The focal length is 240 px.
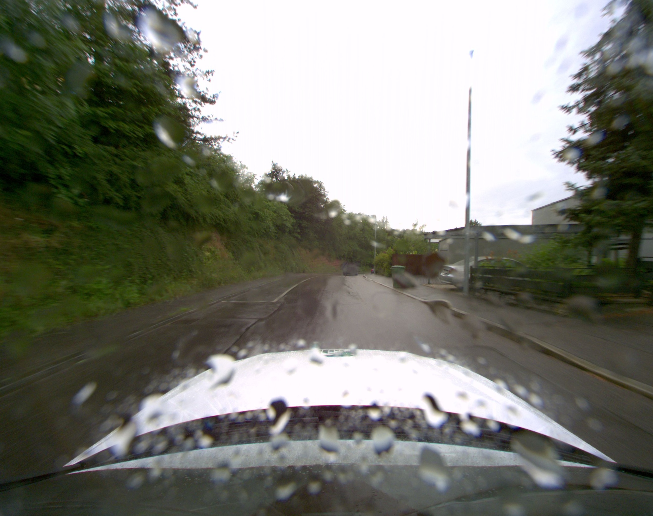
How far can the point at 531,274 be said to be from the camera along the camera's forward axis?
598 centimetres

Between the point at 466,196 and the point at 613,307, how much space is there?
4.51m

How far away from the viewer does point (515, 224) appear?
26.5 feet

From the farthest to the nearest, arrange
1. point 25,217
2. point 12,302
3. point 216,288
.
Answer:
point 216,288 > point 25,217 > point 12,302

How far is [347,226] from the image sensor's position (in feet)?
224

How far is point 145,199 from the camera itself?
8.72m

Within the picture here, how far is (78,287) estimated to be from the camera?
5.67m

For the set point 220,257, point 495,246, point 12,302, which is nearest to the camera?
point 12,302

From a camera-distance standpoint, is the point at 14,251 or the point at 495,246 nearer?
the point at 14,251

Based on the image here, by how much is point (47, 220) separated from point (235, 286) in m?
7.09

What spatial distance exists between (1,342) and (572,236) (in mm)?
11986

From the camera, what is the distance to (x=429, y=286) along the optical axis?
11.4m

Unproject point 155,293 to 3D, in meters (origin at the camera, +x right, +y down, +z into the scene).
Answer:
(-5.58, 1.16, 7.79)

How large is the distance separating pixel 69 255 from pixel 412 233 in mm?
61933

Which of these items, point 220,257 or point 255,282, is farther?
point 255,282

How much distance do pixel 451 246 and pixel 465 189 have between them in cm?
510

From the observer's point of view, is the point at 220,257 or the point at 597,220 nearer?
the point at 597,220

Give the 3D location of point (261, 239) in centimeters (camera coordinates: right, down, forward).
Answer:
(-706, -173, 2481)

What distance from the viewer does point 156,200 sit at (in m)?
9.05

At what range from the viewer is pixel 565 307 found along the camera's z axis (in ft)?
16.5

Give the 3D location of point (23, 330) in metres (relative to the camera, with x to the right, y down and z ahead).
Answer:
(-5.43, 1.29, 4.32)

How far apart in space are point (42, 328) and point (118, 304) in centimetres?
177

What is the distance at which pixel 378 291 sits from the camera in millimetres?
11180
